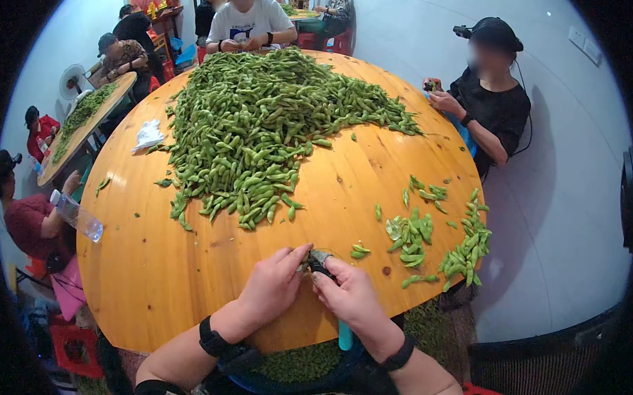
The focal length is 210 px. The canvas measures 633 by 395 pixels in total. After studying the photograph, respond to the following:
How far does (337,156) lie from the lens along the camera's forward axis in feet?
1.556

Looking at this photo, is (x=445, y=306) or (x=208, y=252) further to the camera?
(x=445, y=306)

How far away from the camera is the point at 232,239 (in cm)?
35.5

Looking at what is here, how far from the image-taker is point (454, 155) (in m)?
0.526

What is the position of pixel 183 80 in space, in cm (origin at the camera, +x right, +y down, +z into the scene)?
(-60.1, -53.2, 70.6)

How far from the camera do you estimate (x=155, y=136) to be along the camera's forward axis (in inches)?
18.78

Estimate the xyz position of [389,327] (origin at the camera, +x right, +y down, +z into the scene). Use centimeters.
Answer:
(9.4, 16.9, 22.3)

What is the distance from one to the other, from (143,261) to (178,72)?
12.520 feet

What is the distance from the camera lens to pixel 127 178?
411mm

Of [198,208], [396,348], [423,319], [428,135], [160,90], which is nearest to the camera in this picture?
[396,348]

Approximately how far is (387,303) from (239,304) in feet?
0.776

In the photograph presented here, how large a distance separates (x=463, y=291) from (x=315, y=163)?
129.5 centimetres

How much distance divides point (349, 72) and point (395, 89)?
0.652 feet

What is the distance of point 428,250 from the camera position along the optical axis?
1.192ft

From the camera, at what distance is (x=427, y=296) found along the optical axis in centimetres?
32.0

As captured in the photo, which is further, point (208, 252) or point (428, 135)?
point (428, 135)

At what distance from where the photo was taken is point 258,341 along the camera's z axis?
0.786 ft

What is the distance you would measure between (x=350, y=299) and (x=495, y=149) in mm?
826

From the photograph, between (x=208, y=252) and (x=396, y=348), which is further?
(x=208, y=252)

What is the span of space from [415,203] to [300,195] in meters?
0.246

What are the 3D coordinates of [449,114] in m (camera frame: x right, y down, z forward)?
(0.536, -0.336, 0.682)

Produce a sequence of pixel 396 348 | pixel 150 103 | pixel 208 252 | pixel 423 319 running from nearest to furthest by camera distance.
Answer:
pixel 396 348 < pixel 208 252 < pixel 150 103 < pixel 423 319

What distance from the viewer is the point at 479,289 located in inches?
39.17
